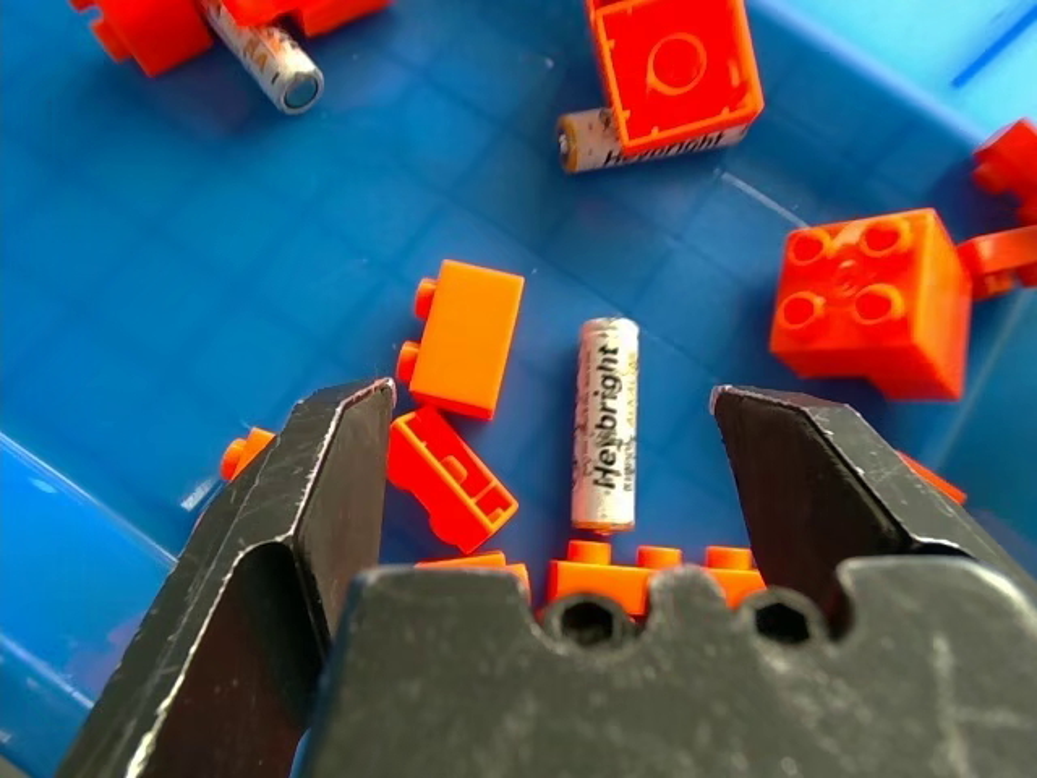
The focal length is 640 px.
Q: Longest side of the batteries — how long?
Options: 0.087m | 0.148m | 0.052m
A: 0.052m
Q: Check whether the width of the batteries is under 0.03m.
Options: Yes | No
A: Yes
